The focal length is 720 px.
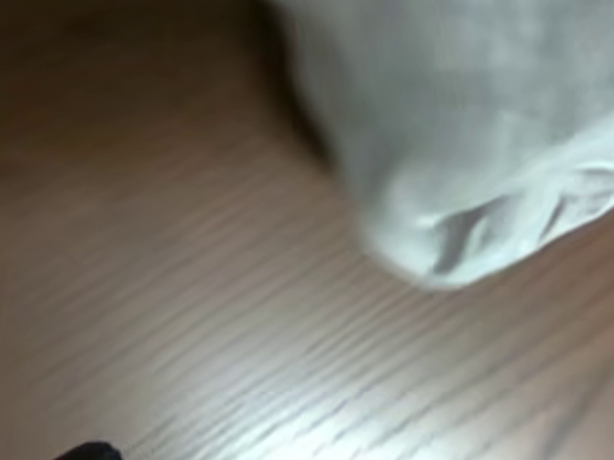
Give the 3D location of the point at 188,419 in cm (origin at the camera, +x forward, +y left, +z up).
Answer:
(19.3, 2.9, -4.9)

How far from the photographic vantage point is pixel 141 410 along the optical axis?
0.625 feet

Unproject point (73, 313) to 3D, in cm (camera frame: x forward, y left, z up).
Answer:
(18.5, 5.5, -2.0)

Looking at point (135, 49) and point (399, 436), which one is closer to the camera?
point (135, 49)

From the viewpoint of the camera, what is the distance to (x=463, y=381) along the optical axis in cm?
20.6

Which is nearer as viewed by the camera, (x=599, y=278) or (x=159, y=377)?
(x=159, y=377)

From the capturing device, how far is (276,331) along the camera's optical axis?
19.4 centimetres

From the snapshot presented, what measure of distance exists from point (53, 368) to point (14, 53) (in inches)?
2.93

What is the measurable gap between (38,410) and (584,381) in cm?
15.3

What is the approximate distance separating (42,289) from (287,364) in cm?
6.2

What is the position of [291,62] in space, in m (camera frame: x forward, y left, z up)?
(0.187, 0.003, 0.043)

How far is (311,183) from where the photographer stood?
0.191m

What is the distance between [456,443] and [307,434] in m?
0.045

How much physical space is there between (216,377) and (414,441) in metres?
0.060

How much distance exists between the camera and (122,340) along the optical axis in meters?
0.188

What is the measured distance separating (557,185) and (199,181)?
0.101 m

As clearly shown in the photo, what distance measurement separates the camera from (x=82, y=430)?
0.619 feet

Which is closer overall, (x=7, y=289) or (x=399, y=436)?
(x=7, y=289)

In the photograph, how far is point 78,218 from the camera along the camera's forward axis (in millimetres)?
183

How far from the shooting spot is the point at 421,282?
200 mm

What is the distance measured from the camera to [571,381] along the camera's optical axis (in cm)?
21.3
